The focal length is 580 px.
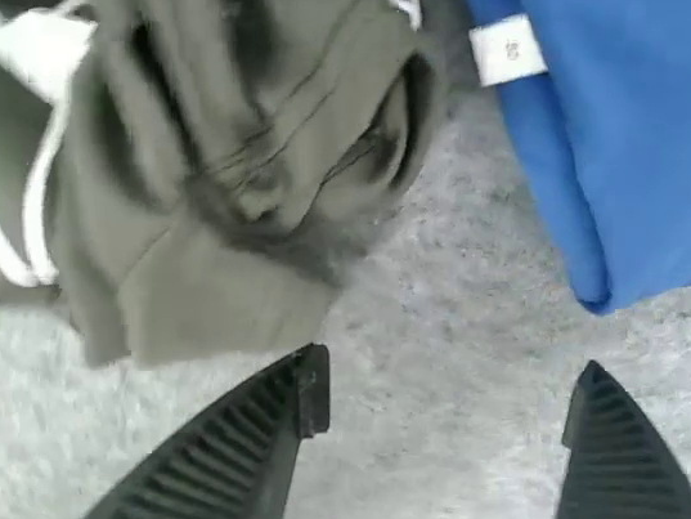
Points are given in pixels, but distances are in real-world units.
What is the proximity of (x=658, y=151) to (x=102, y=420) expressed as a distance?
0.23 meters

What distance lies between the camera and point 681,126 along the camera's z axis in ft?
0.50

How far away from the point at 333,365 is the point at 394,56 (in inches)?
4.81

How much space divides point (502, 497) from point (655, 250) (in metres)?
0.14

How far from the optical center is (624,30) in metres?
0.14

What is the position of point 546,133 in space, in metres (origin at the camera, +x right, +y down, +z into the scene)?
(0.054, -0.034, 0.156)

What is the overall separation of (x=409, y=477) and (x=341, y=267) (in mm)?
104

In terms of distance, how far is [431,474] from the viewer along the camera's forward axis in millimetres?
244

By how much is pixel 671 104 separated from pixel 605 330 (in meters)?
0.09

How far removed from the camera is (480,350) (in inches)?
8.50

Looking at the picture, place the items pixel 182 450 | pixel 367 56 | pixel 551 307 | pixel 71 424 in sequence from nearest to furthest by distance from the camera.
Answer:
pixel 182 450 → pixel 367 56 → pixel 551 307 → pixel 71 424

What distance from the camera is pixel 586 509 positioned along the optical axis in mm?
81

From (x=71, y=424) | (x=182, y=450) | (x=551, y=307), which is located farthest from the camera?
(x=71, y=424)

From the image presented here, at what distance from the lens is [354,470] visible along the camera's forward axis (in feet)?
0.81

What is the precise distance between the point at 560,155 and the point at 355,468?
0.513 feet

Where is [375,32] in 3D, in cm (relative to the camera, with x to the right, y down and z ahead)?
(0.7, -5.4, 14.1)

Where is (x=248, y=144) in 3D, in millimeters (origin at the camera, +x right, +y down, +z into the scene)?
(-25, -30, 153)

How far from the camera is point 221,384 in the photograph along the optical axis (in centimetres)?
23.0

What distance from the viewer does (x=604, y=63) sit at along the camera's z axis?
14.6cm

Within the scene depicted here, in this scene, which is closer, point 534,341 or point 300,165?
point 300,165

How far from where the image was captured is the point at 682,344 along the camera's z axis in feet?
0.69

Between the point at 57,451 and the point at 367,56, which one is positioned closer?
the point at 367,56

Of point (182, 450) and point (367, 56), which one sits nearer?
point (182, 450)
